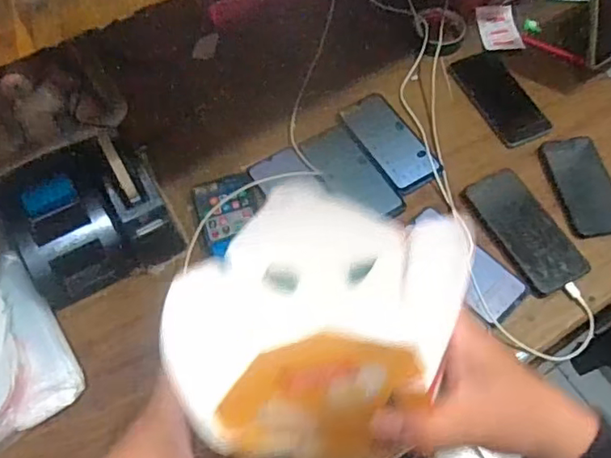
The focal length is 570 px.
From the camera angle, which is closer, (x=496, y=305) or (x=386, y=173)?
(x=496, y=305)

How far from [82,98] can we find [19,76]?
3.91 inches

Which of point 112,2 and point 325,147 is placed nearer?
point 112,2

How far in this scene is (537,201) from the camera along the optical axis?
72.6 centimetres

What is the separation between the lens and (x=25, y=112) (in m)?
0.712

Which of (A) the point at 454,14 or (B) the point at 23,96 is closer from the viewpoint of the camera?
(B) the point at 23,96

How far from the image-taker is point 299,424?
11.21 inches

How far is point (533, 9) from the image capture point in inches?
34.83

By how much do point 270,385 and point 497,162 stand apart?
596mm

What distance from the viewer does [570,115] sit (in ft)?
2.583

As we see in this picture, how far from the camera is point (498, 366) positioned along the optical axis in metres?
0.307

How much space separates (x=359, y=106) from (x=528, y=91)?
243 millimetres

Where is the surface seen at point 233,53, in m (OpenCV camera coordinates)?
(-0.109, -0.267, 0.879)

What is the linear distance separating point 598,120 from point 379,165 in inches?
12.37

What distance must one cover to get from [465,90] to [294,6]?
0.945ft

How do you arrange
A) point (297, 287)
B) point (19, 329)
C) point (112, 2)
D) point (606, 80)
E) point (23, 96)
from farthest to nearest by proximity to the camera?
1. point (606, 80)
2. point (23, 96)
3. point (19, 329)
4. point (112, 2)
5. point (297, 287)

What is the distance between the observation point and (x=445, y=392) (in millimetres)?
289

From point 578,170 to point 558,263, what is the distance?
0.464 ft

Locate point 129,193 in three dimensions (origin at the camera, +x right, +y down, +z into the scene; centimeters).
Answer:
(-20.4, -4.1, 67.0)

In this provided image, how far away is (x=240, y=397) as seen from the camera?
253mm

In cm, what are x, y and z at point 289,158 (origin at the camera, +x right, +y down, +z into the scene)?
(-2.0, -9.3, 75.8)

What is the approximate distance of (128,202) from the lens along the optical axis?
2.239ft

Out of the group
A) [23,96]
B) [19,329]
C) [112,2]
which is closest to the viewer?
[112,2]
